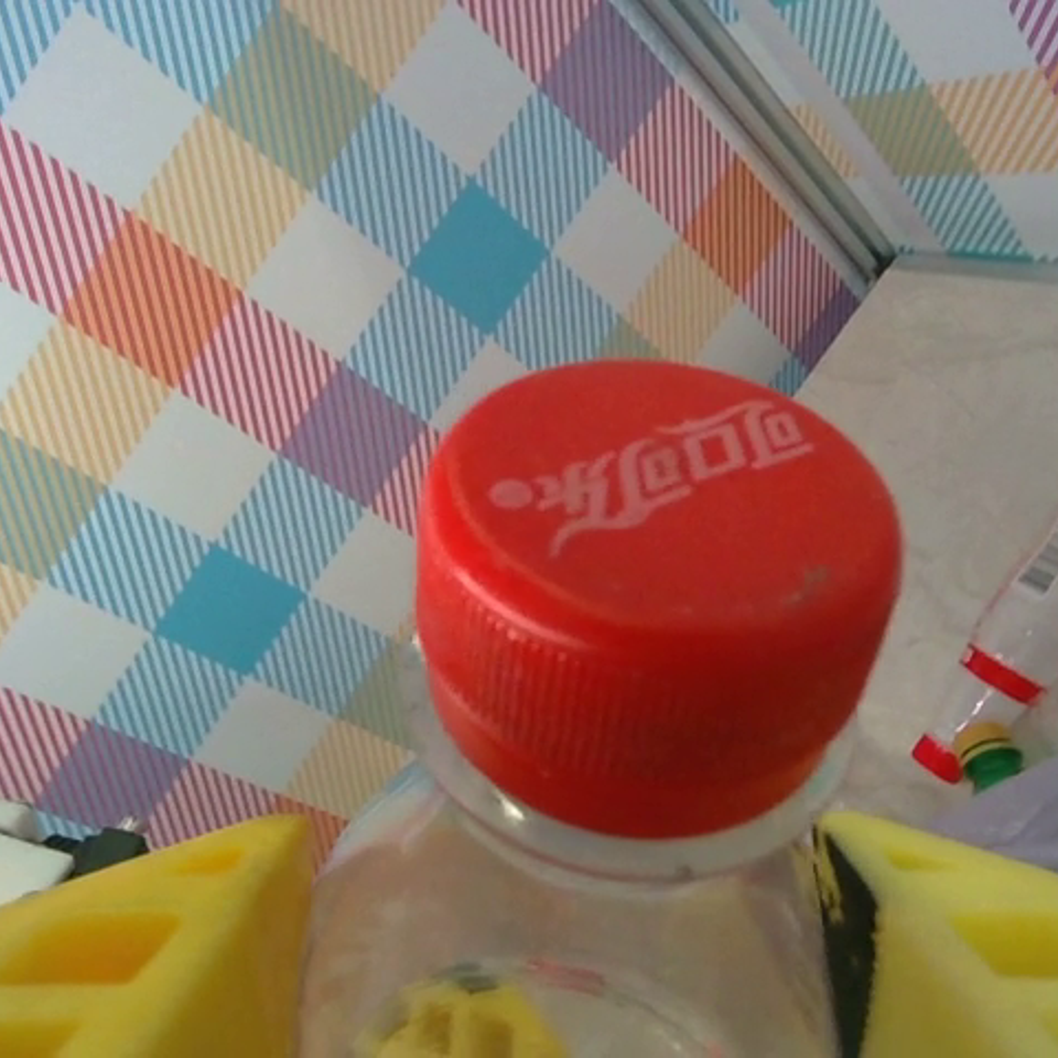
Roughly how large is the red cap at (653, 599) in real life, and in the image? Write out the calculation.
Real size ≈ 3.6 cm
Endpoints: (417, 599), (893, 599)
Size in pixels = 893 − 417 = 476 px
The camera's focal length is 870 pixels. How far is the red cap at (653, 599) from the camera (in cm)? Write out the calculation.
Depth = focal length × real size ÷ size in pixels = 870 × 3.6 ÷ 476 = 6.6 cm
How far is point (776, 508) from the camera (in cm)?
6.8
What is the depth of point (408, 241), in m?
0.66
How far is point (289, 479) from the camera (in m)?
0.69
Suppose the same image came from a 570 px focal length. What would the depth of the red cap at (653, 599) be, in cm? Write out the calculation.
Depth = focal length × real size ÷ size in pixels = 570 × 3.6 ÷ 476 = 4.3 cm
